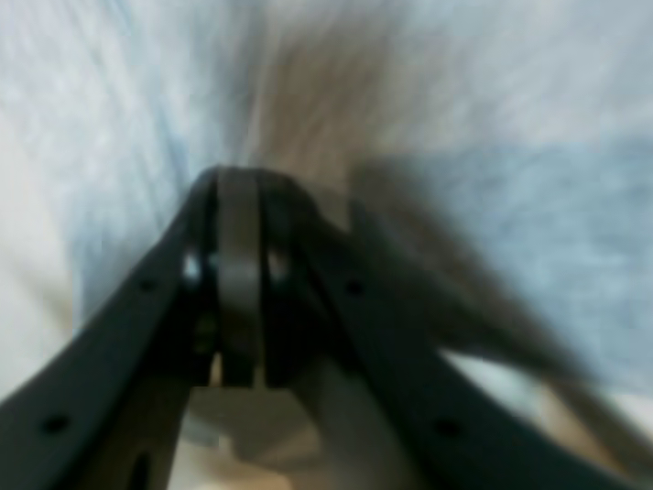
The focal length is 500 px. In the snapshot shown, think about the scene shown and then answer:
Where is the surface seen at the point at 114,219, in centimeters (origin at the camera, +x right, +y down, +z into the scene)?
(-6.5, -0.8, 14.5)

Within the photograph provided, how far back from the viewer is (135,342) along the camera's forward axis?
68 millimetres

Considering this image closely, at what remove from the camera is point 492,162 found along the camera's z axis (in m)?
0.103

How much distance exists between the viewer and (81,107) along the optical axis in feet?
0.454

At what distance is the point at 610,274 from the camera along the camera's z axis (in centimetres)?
10.0

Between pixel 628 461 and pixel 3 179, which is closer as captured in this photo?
pixel 628 461

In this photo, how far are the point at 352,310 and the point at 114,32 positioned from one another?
0.103m

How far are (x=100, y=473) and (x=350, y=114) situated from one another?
0.275ft

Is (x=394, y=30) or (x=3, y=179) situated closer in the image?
(x=394, y=30)

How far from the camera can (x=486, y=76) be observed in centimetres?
9.9

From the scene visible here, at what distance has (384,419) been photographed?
0.062 m

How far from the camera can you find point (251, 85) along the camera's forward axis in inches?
4.61

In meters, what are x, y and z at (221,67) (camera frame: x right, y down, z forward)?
(-0.026, -0.043, 0.119)

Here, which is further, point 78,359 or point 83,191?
point 83,191

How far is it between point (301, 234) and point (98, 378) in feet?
0.149

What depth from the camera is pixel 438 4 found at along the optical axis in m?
0.099
